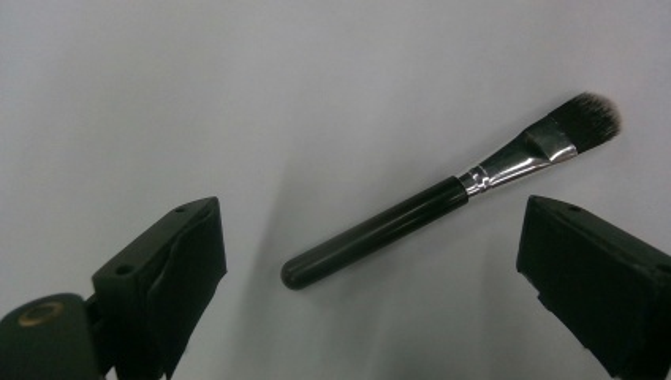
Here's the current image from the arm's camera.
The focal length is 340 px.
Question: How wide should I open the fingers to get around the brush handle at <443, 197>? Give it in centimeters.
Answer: I'd say 1 cm.

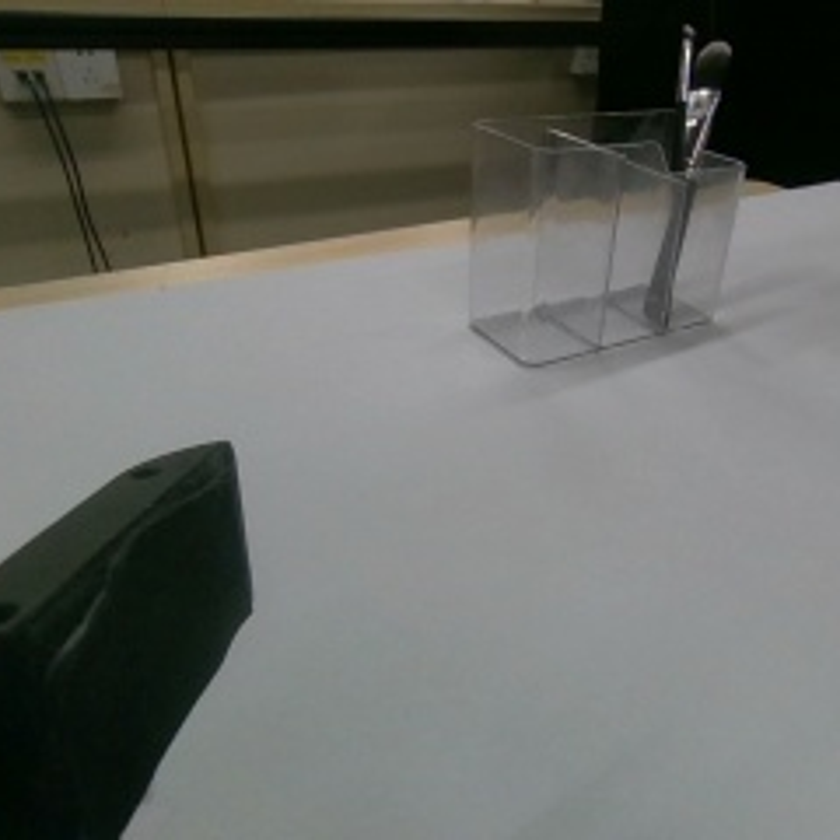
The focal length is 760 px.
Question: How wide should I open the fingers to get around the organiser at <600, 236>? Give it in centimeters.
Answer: I'd say 13 cm.

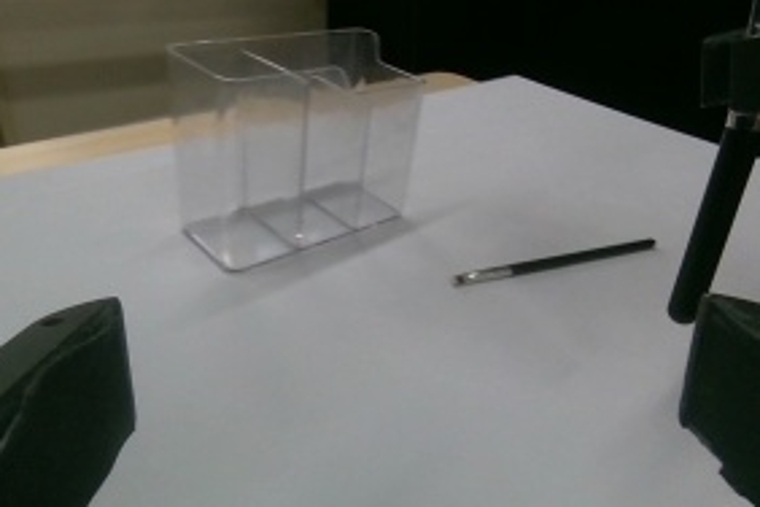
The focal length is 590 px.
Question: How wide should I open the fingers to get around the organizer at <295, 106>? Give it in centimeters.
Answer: I'd say 13 cm.

